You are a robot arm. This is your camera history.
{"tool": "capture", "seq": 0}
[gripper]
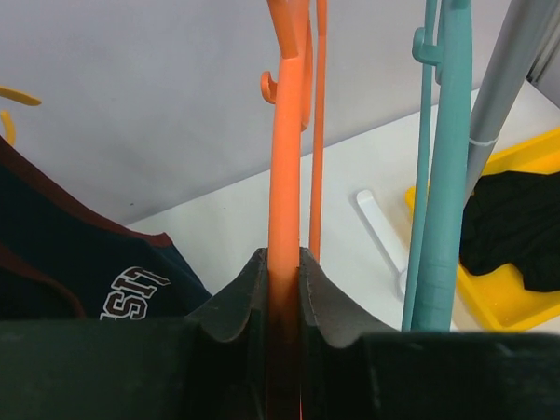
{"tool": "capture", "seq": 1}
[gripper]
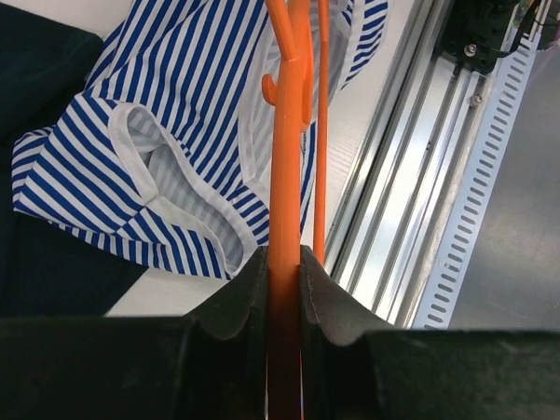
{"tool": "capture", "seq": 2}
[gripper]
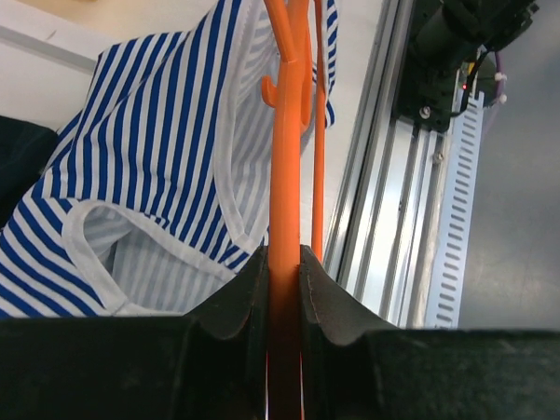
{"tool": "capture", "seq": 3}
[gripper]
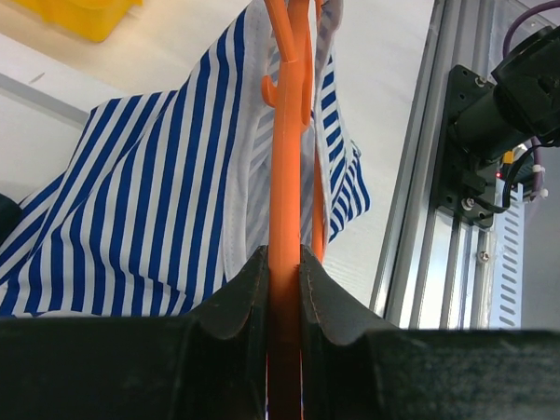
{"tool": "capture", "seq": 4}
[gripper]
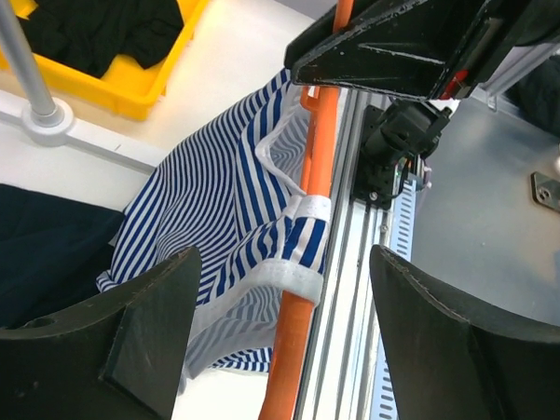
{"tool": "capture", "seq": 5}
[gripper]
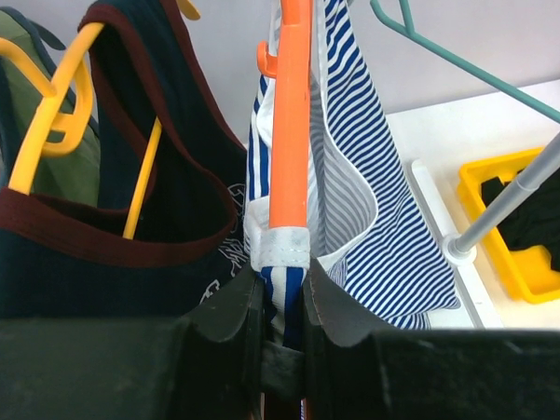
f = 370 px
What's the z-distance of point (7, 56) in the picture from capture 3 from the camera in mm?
250 millimeters
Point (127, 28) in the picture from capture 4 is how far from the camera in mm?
542 millimeters
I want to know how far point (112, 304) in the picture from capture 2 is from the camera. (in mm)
215 millimeters
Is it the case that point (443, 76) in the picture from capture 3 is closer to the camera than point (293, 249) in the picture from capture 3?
No
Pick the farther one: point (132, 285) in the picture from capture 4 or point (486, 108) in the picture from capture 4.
Point (486, 108) in the picture from capture 4
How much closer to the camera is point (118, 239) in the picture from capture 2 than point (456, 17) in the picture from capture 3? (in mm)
222 millimeters
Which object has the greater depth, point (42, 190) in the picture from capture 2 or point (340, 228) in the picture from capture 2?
Point (340, 228) in the picture from capture 2
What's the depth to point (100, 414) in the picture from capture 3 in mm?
29 millimeters
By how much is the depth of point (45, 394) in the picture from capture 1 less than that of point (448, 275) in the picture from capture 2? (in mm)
352 millimeters
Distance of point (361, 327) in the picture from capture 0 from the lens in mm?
72 millimeters
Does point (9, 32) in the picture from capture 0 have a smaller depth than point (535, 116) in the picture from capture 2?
Yes
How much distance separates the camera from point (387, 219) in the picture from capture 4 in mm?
584 millimeters
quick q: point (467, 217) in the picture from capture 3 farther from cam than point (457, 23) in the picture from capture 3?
No
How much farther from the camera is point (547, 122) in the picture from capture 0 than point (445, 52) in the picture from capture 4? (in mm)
492 millimeters
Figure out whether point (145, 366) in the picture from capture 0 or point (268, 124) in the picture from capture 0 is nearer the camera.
Point (145, 366) in the picture from capture 0
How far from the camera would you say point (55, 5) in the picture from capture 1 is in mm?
326 millimeters
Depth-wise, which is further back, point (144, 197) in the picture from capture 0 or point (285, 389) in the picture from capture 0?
Point (144, 197) in the picture from capture 0
